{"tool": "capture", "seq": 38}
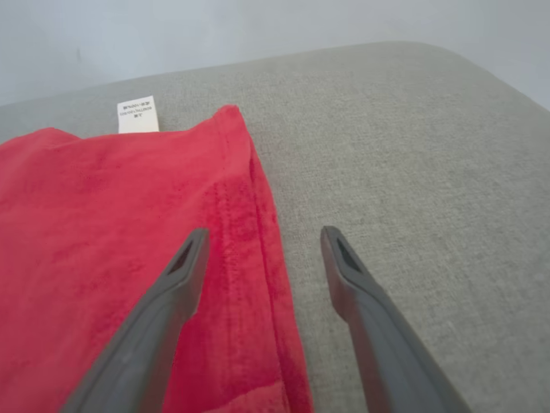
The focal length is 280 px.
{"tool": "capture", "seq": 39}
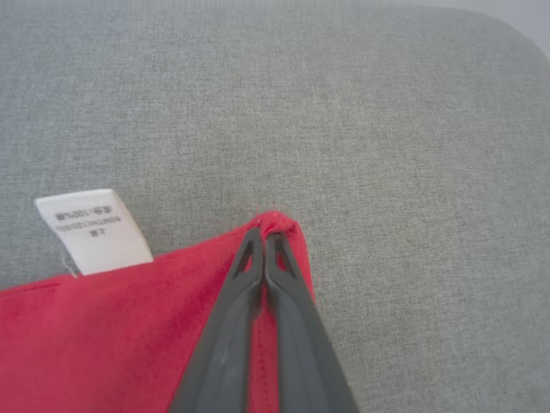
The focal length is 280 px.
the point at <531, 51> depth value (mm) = 218
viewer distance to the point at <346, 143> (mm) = 157
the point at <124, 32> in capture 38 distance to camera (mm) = 401
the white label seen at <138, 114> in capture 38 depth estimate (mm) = 197
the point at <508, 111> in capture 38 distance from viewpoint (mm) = 213
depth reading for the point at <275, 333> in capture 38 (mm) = 102
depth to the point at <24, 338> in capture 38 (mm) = 105
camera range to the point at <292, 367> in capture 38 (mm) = 94
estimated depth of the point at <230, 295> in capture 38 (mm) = 114
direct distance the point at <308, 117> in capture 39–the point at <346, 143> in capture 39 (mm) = 26
